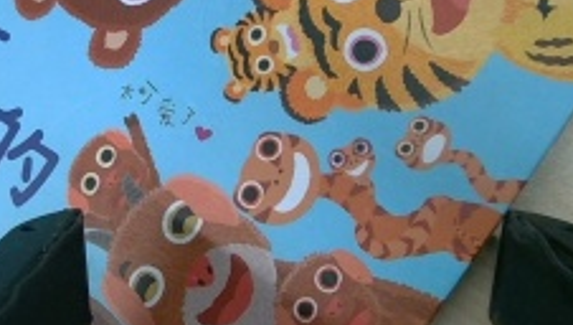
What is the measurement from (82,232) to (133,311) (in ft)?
0.096

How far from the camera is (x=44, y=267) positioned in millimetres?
74

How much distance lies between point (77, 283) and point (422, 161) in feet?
0.209

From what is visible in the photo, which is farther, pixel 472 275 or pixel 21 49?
pixel 21 49

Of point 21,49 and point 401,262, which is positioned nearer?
point 401,262

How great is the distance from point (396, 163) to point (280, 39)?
0.115 feet

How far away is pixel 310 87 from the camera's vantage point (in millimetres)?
111

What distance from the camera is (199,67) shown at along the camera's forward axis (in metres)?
0.118

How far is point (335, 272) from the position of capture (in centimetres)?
10.2

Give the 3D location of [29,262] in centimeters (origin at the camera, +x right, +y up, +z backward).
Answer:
(-3.5, -1.4, -7.2)

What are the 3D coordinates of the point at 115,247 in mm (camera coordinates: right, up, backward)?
(-37, -18, -114)

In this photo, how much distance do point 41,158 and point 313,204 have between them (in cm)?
6.4

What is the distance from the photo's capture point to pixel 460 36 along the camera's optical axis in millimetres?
106

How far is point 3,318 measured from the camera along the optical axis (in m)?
0.062

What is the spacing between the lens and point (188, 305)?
108mm

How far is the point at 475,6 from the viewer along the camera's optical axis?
0.107 m

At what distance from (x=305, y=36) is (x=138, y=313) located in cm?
6.6

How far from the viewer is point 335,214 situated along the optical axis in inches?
4.11

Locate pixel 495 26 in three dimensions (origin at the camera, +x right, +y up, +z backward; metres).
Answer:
(0.038, 0.025, -0.105)

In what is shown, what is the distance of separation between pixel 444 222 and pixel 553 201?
2.4 cm
